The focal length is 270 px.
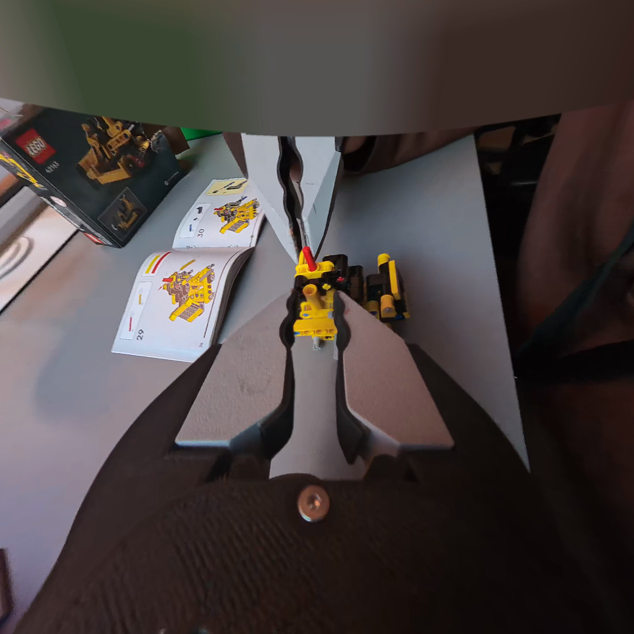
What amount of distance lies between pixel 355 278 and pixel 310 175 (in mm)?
66

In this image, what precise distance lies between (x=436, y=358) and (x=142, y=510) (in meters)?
0.160

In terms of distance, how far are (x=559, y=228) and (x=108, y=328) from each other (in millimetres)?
368

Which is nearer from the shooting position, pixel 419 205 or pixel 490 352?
pixel 490 352

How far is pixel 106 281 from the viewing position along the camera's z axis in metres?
0.286

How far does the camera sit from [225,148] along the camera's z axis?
0.386 meters

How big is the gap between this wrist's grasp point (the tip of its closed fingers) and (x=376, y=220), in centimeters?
12.9

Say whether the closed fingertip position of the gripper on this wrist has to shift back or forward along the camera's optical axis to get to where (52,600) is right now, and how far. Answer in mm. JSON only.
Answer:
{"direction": "back", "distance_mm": 110}

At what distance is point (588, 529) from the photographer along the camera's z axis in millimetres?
113

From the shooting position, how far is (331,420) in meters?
0.163

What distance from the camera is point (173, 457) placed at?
0.200 feet

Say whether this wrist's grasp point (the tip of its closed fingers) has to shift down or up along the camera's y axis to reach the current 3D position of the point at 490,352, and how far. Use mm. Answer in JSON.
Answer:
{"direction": "down", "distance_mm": 37}

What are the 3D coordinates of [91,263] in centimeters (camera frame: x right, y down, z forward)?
(-26.2, -6.3, 31.0)

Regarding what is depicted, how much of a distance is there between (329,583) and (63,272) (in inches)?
16.32

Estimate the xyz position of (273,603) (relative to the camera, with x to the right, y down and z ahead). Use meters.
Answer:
(-0.006, 0.042, 0.039)

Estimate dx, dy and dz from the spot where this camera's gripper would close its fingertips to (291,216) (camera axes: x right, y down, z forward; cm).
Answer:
(-1.5, -4.7, 1.1)

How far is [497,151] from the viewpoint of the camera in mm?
304

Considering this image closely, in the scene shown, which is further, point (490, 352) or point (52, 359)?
point (52, 359)

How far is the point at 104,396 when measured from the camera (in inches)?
8.25

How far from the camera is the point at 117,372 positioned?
0.219 m

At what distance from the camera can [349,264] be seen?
0.223 m

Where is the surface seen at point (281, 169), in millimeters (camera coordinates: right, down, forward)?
(-22, -93, 168)

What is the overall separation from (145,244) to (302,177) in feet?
0.781

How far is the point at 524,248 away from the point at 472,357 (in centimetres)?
10.6

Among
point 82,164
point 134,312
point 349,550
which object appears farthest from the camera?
point 82,164

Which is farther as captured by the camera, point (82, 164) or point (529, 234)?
point (82, 164)

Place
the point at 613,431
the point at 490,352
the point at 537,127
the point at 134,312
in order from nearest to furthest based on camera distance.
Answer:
the point at 613,431 < the point at 490,352 < the point at 134,312 < the point at 537,127
